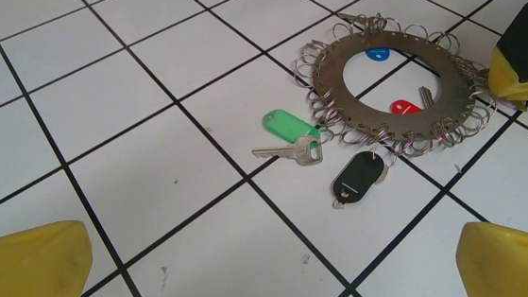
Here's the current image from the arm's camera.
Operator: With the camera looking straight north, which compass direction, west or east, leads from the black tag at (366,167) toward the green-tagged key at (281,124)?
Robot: West.
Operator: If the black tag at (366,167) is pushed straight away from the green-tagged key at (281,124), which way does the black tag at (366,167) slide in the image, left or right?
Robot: Right.
